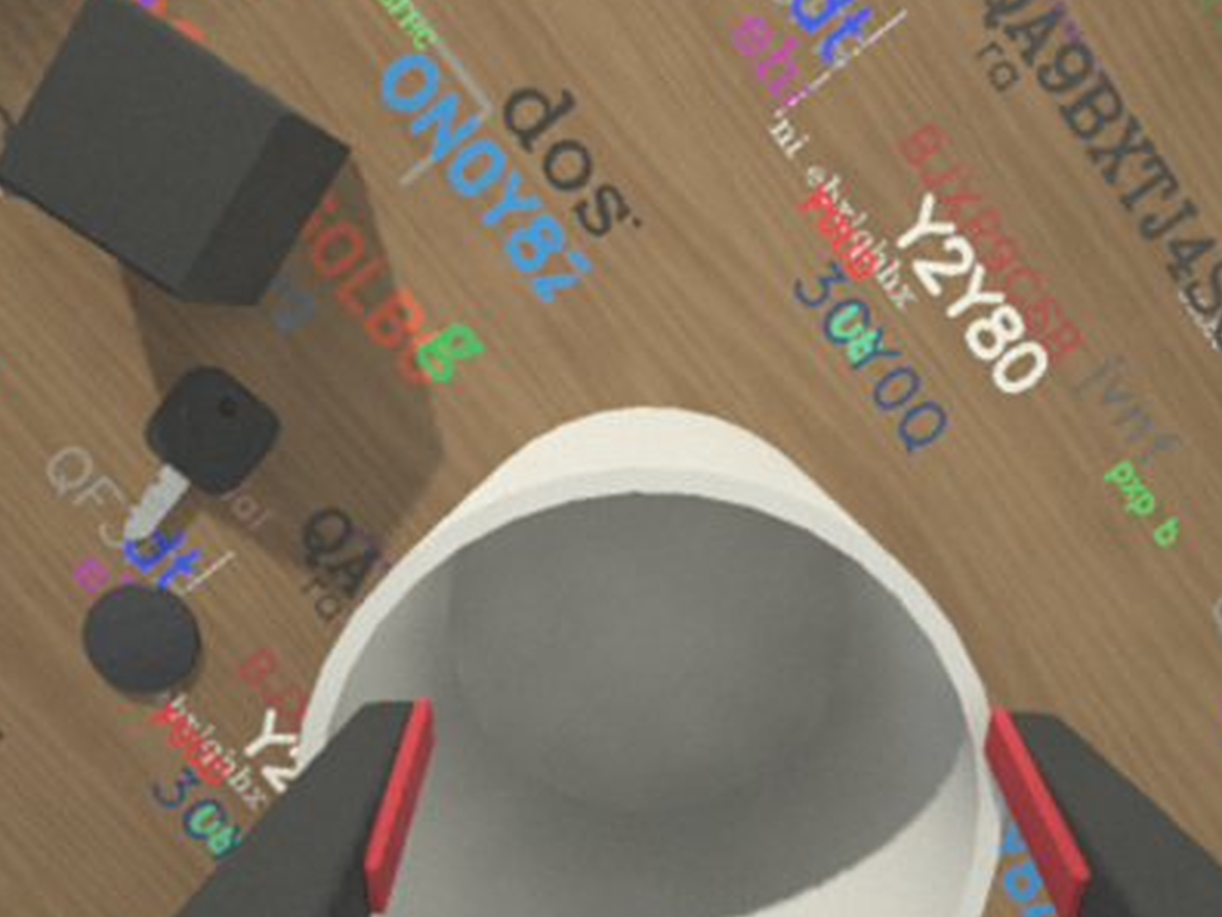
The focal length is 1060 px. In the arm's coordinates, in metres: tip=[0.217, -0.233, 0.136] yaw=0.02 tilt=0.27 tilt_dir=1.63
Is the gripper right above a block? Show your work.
Block: pixel (168, 155)
Going straight down, the gripper lands at: (685, 563)
Offset right in the picture ≈ -0.089 m
Offset up in the picture ≈ 0.074 m
Picture right, in the arm's axes = (cos(yaw), sin(yaw)) = (cos(0.02), sin(0.02)) = (1.000, 0.020)
Picture up, in the arm's axes = (-sin(yaw), cos(yaw)) = (-0.020, 1.000)
Move = offset right × picture right + offset up × picture up = -0.089 × (1.000, 0.020) + 0.074 × (-0.020, 1.000) = (-0.090, 0.072) m
New position = tip + move = (0.217, -0.233) + (-0.090, 0.072) = (0.127, -0.161) m
Distance to move = √((-0.090)² + 0.072²) = 0.115 m
Lined up (within 0.02 m)? 0.115 ≥ 0.02, so no
